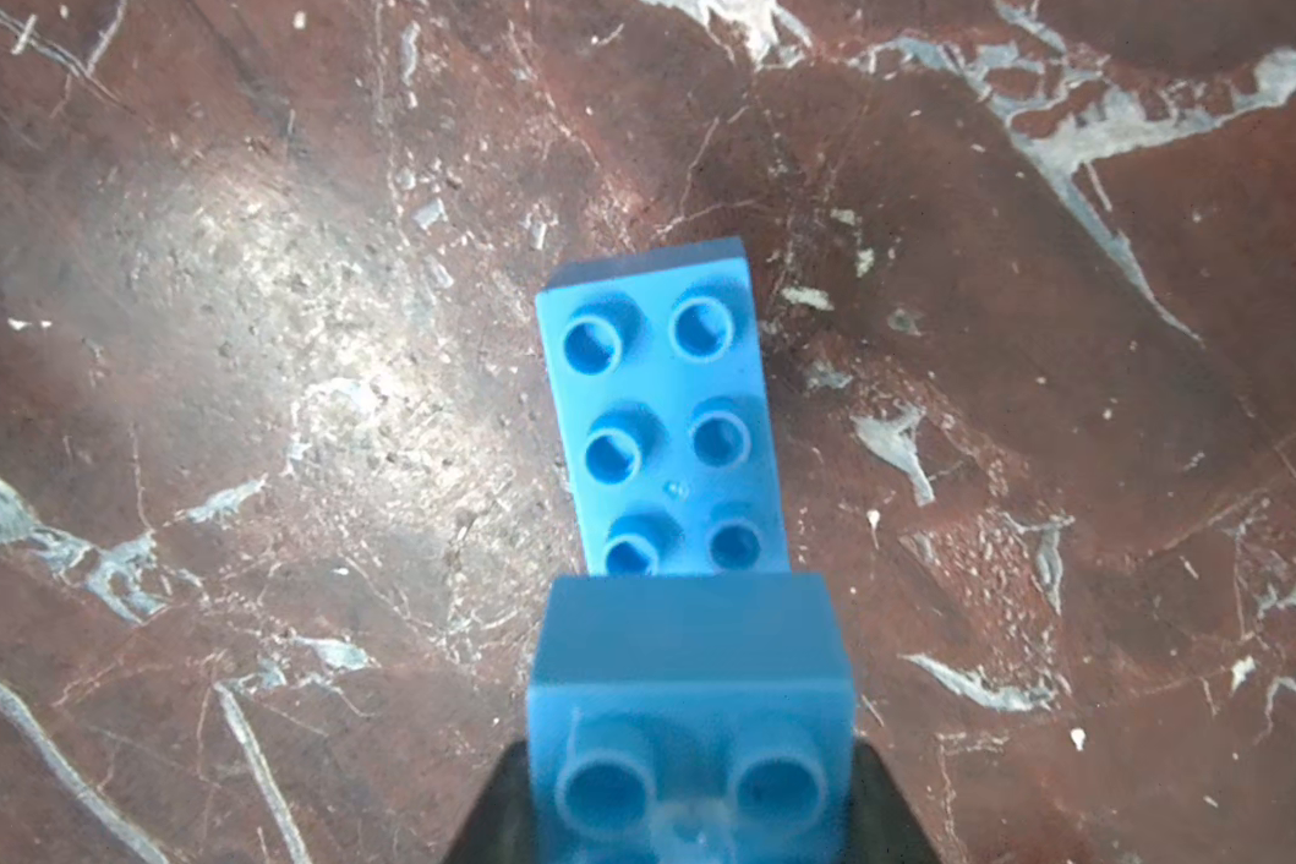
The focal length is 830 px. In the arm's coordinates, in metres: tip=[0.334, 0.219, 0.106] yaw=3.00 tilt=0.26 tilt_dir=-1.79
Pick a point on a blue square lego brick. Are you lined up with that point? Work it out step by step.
Blue square lego brick: pixel (694, 734)
Where the gripper would land: (689, 783)
Error right in the picture ≈ 0.000 m
Error up in the picture ≈ 0.016 m
Picture right, in the arm's axes = (cos(yaw), sin(yaw)) = (cos(3.00), sin(3.00)) = (-0.990, 0.141)
Picture up, in the arm's axes = (-sin(yaw), cos(yaw)) = (-0.141, -0.990)
Move = error right × picture right + error up × picture up = 0.000 × (-0.990, 0.141) + 0.016 × (-0.141, -0.990) = (-0.002, -0.016) m
New position = tip + move = (0.334, 0.219) + (-0.002, -0.016) = (0.332, 0.203) m
Length of the move = √((-0.002)² + (-0.016)²) = 0.016 m
Lined up (within 0.02 m)? 0.016 < 0.02, so yes
